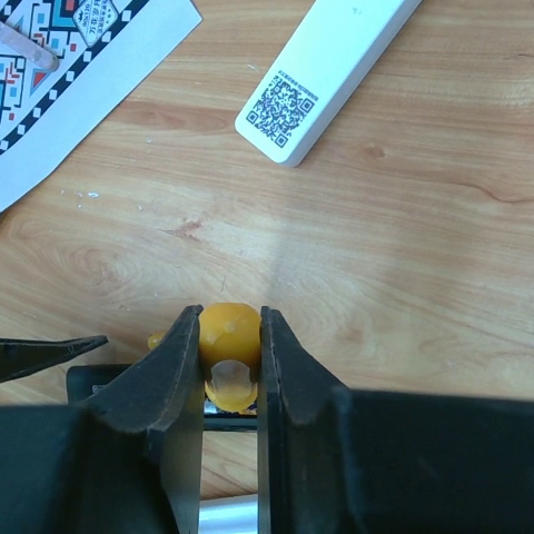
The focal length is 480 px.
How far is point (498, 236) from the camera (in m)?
0.206
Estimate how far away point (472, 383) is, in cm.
21.4
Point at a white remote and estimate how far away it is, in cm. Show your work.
Pixel: (346, 30)
Endpoints: (290, 38), (356, 87)
Size in the image = √((356 − 290)² + (87 − 38)²) = 82 px
Actual size ≈ 3.8 cm
Distance = focal length × actual size ÷ size in the image = 480 × 3.8 ÷ 82 = 22.2 cm
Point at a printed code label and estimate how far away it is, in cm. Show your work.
Pixel: (280, 110)
Endpoints: (263, 133), (300, 84)
Size in the image = √((300 − 263)² + (133 − 84)²) = 61 px
Actual size ≈ 2.8 cm
Distance = focal length × actual size ÷ size in the image = 480 × 2.8 ÷ 61 = 22.0 cm
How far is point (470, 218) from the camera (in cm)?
21.1
